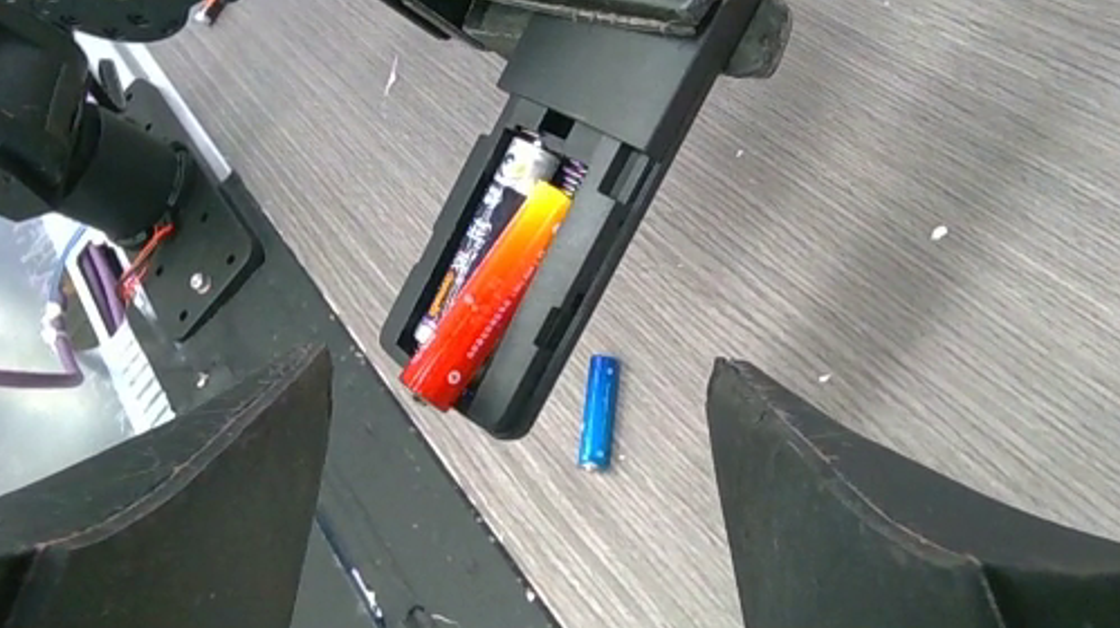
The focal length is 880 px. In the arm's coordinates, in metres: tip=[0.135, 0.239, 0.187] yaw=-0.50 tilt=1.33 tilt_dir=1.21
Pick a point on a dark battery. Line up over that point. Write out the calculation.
Dark battery: at (526, 164)
Going straight down, the gripper lands at: (516, 372)
Gap right in the picture ≈ 0.005 m
Gap up in the picture ≈ 0.036 m
Picture right, in the arm's axes = (cos(yaw), sin(yaw)) = (cos(-0.50), sin(-0.50)) = (0.878, -0.479)
Picture up, in the arm's axes = (-sin(yaw), cos(yaw)) = (0.479, 0.878)
Move = gap right × picture right + gap up × picture up = 0.005 × (0.878, -0.479) + 0.036 × (0.479, 0.878) = (0.022, 0.029) m
Goal = tip + move = (0.135, 0.239) + (0.022, 0.029) = (0.157, 0.268) m
Distance to move = √(0.022² + 0.029²) = 0.036 m
Lined up before the move (within 0.02 m)? 0.036 ≥ 0.02, so no
